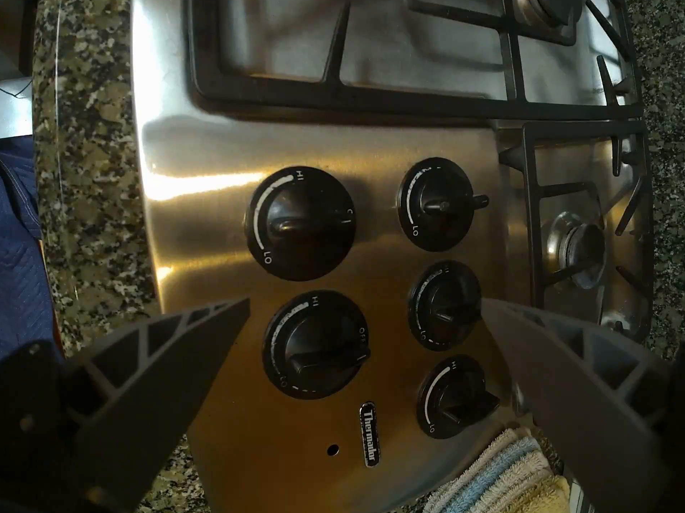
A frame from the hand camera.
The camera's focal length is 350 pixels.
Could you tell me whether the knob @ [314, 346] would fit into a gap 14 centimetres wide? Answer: yes
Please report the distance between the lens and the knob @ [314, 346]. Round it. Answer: 8 inches
